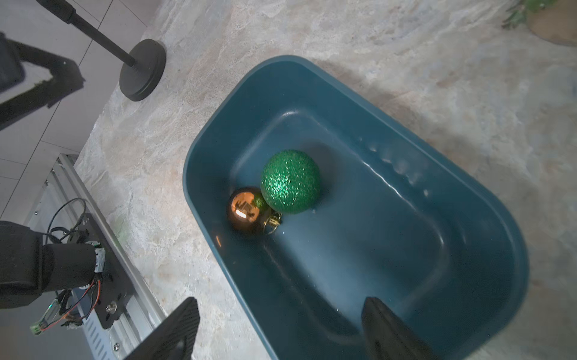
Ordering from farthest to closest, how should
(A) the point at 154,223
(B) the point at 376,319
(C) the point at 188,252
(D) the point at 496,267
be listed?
(A) the point at 154,223
(C) the point at 188,252
(D) the point at 496,267
(B) the point at 376,319

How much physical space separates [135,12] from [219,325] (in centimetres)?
63.4

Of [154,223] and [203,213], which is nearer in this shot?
[203,213]

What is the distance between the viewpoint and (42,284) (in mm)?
268

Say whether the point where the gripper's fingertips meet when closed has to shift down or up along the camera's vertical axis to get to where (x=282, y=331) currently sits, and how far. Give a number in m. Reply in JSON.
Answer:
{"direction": "down", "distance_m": 0.057}

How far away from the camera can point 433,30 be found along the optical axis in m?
0.201

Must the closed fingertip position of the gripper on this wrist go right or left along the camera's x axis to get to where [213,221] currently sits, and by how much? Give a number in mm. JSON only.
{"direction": "left", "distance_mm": 68}

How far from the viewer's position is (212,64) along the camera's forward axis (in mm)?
330

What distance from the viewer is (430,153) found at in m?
0.125

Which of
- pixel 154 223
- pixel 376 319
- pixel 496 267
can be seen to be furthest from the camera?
pixel 154 223

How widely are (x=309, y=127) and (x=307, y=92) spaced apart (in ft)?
0.129

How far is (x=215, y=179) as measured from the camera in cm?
24.5

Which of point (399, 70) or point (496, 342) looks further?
point (399, 70)

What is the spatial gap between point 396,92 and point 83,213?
0.543 m

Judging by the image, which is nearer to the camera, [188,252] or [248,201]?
[248,201]

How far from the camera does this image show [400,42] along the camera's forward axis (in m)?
0.212

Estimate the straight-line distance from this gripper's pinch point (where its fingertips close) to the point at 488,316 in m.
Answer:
0.111

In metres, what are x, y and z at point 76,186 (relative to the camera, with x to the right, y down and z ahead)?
(-0.441, -0.010, 0.437)

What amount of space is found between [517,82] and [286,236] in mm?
237

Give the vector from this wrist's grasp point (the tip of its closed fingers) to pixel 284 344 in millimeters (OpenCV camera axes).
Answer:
(3, 60, 60)

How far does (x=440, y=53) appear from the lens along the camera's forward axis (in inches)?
7.66

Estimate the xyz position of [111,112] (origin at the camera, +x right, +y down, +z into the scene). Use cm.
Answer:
(-36.7, -16.0, 43.9)

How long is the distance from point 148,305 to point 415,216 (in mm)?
352

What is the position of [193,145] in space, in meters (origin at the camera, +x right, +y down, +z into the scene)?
(-0.091, -0.045, 0.215)

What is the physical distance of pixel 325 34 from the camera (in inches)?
9.90

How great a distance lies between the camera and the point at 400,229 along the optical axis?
17.9 cm

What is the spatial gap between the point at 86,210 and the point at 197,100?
0.313m
